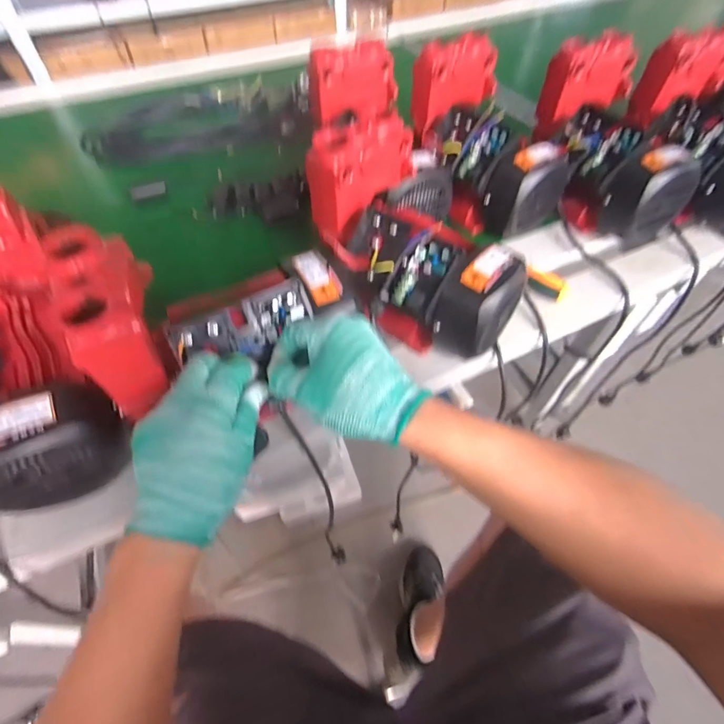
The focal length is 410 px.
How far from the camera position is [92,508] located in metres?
0.412

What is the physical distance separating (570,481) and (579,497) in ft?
0.036

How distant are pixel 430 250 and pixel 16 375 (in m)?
0.395

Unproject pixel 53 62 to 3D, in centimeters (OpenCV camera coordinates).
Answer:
(-151.8, -147.4, 199.6)

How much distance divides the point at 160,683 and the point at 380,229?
435 mm

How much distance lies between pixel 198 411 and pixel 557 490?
0.830 ft

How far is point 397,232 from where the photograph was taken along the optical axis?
17.70 inches

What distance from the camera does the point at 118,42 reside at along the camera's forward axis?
2.096 m

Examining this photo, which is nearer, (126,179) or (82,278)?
(82,278)

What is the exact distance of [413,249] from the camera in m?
0.429

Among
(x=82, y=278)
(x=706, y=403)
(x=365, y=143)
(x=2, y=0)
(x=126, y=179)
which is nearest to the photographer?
(x=82, y=278)

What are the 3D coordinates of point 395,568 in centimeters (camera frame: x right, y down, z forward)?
(8.5, 51.5, 100.9)

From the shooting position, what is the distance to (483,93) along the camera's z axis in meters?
0.622

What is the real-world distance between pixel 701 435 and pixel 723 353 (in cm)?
27.0

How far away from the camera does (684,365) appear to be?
4.144ft

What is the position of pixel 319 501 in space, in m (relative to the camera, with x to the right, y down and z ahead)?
(-0.110, 0.360, 1.049)

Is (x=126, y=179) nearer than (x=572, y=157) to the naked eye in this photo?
No

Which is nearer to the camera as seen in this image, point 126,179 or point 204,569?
point 126,179

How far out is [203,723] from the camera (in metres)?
0.440

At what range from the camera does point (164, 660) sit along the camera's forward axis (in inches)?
10.45

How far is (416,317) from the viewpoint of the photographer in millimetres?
439

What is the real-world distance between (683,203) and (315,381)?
2.088 feet

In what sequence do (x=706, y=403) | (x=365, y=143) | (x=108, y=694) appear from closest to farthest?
(x=108, y=694) < (x=365, y=143) < (x=706, y=403)
